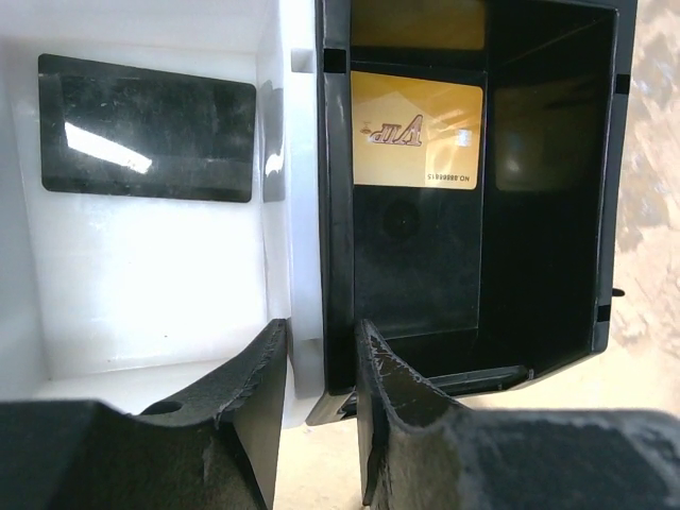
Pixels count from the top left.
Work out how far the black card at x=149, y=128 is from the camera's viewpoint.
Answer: 182 mm.
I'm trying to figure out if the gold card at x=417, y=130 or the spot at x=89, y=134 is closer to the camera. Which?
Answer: The spot at x=89, y=134.
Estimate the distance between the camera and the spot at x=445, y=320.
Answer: 239 mm.
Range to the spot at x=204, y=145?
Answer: 190 mm.
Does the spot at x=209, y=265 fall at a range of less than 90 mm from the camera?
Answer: No.
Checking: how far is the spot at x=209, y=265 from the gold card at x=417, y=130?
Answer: 126 mm.
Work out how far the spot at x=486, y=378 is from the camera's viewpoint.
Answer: 197 mm.
